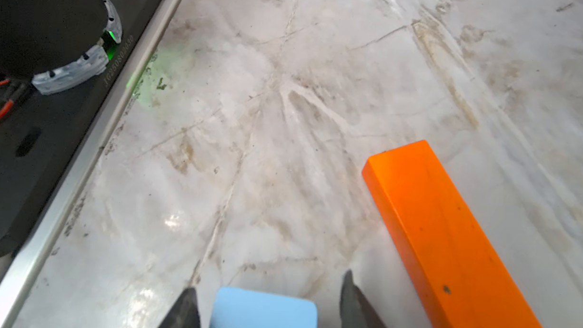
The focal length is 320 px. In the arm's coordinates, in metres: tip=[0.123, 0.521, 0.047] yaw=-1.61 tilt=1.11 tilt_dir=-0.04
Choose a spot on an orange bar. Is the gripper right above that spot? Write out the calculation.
Orange bar: pixel (459, 272)
Going straight down, the gripper lands at: (273, 304)
Error right in the picture ≈ 0.065 m
Error up in the picture ≈ 0.012 m
Picture right, in the arm's axes = (cos(yaw), sin(yaw)) = (cos(-1.61), sin(-1.61)) = (-0.039, -0.999)
Picture up, in the arm's axes = (-sin(yaw), cos(yaw)) = (0.999, -0.039)
Move = error right × picture right + error up × picture up = 0.065 × (-0.039, -0.999) + 0.012 × (0.999, -0.039) = (0.009, -0.065) m
Goal = tip + move = (0.123, 0.521) + (0.009, -0.065) = (0.132, 0.456) m
Distance to move = √(0.009² + (-0.065)²) = 0.066 m
Lined up (within 0.02 m)? 0.066 ≥ 0.02, so no
